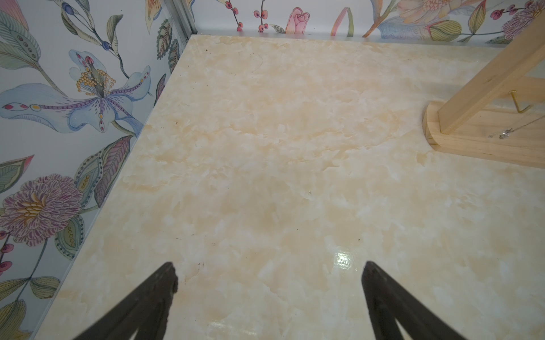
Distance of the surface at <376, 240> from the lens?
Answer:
About 9.7 in
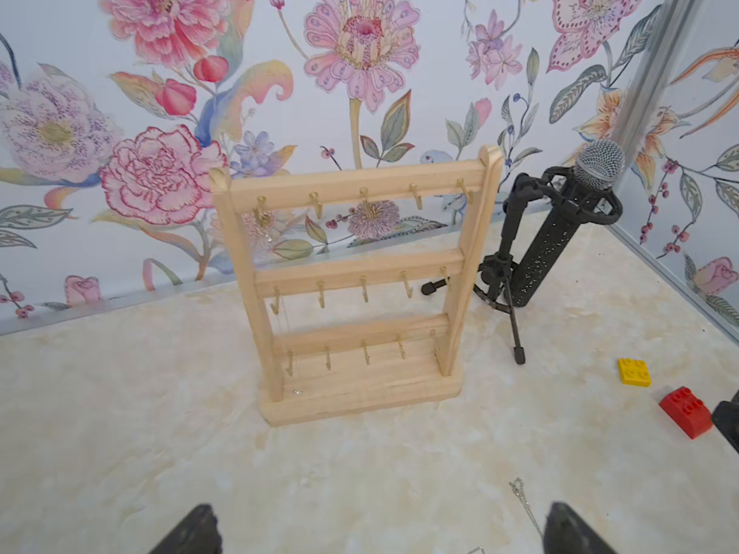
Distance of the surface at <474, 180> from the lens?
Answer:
About 13.2 in
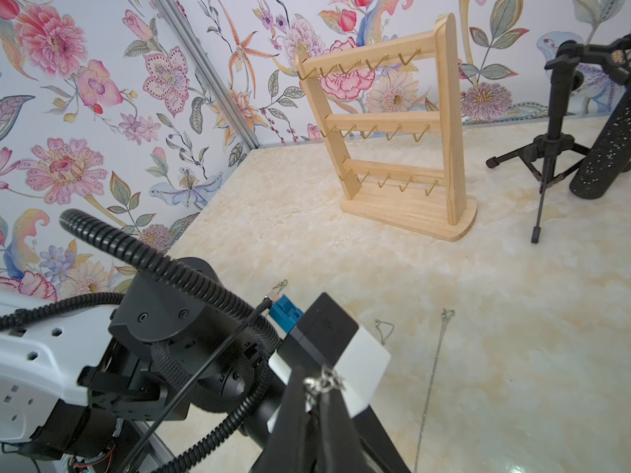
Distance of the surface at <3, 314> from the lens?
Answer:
About 7.8 in
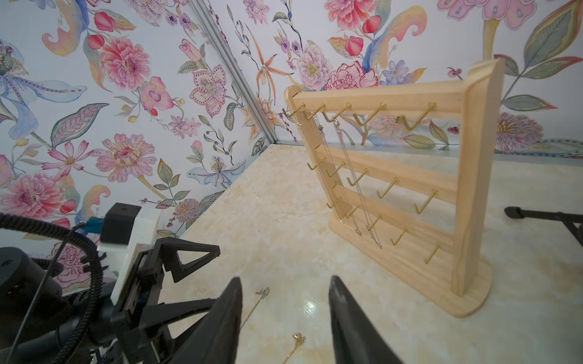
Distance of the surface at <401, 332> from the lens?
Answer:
About 10.8 in
